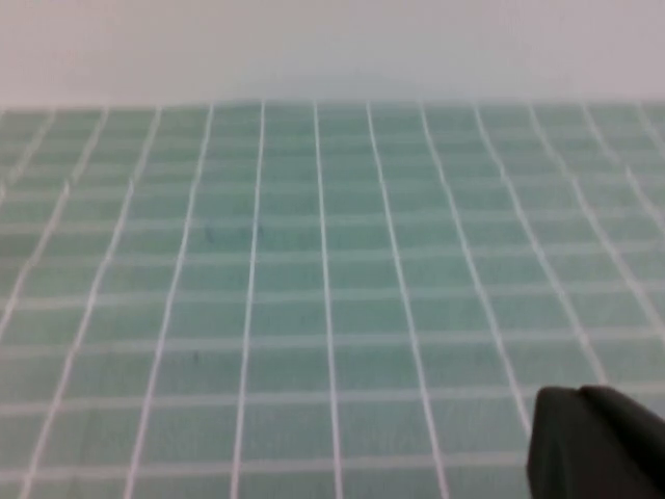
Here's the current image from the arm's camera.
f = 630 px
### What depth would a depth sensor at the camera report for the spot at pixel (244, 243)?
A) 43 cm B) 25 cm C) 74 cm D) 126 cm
A

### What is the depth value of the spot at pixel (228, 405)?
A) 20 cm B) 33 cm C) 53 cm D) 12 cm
B

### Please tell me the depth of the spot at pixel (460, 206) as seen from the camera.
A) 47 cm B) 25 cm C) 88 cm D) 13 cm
A

